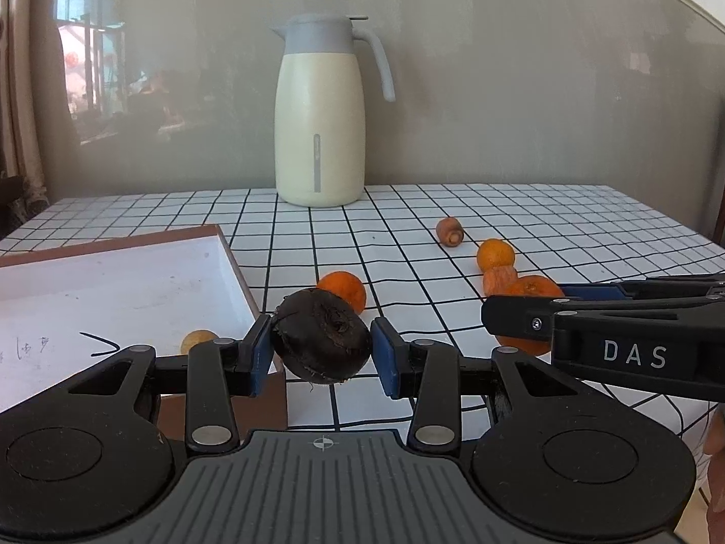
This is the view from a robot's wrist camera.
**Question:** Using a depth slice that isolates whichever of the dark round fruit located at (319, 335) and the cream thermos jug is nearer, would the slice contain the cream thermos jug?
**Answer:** No.

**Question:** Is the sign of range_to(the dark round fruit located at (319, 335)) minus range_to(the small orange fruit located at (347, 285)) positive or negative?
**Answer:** Negative.

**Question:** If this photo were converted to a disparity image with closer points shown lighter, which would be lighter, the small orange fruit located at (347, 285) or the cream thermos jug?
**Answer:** The small orange fruit.

